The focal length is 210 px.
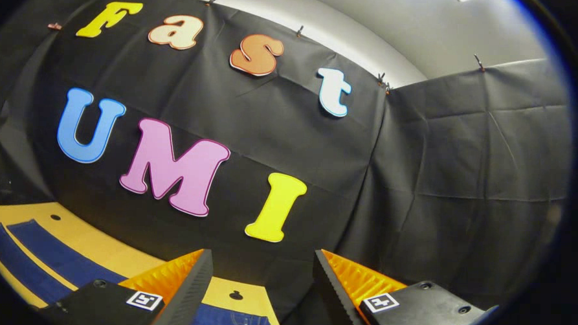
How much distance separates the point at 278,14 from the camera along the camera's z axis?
836mm

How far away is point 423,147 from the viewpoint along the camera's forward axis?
0.825 meters

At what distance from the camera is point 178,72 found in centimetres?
60.5

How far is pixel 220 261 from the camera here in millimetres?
697

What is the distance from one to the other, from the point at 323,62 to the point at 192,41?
58.8 centimetres

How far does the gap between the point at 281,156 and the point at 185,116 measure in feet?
1.252

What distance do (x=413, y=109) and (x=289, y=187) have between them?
31.62 inches

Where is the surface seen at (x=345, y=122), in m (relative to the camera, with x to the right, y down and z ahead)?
(0.260, -0.200, 0.895)

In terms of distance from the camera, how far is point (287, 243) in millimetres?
796

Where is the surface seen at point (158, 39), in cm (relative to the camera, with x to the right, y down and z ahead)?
(-49.5, -55.5, 55.6)

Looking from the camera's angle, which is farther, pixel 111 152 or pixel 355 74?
pixel 355 74

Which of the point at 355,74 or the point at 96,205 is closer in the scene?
the point at 96,205

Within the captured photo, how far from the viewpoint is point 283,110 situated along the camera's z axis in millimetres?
764

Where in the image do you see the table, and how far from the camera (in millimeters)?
(106,254), 443 millimeters

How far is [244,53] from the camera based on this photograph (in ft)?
2.312

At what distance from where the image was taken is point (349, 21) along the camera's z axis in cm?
104.7

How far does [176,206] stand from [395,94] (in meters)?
1.261

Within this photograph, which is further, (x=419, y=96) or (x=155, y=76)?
(x=419, y=96)
